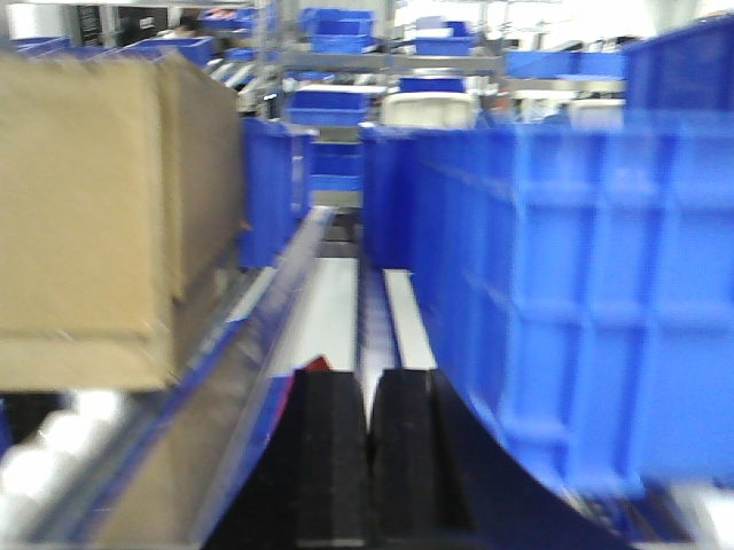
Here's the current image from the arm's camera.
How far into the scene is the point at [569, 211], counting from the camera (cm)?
approx. 23.2 cm
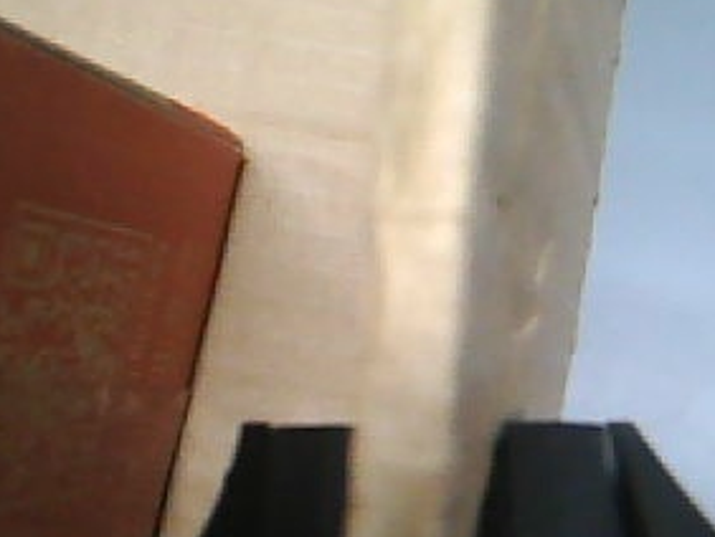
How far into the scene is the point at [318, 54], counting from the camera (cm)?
approx. 27.1 cm
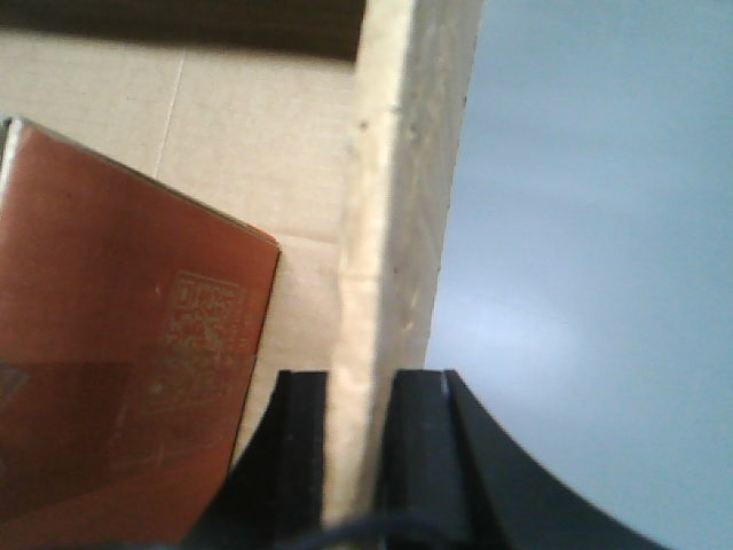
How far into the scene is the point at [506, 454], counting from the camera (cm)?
approx. 8.3 cm
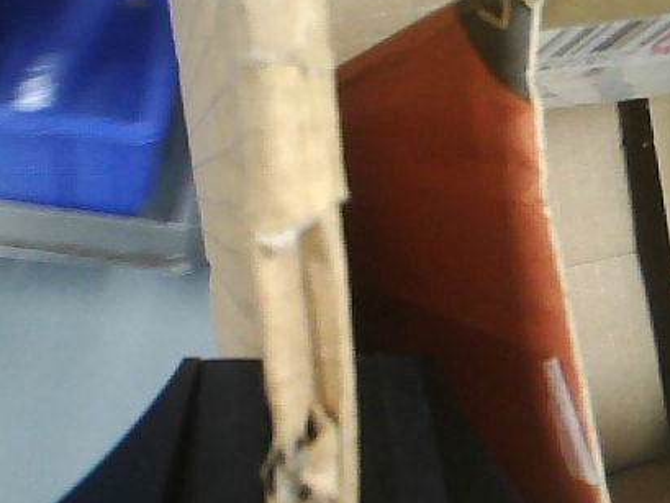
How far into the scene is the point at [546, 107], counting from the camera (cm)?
approx. 28.0 cm
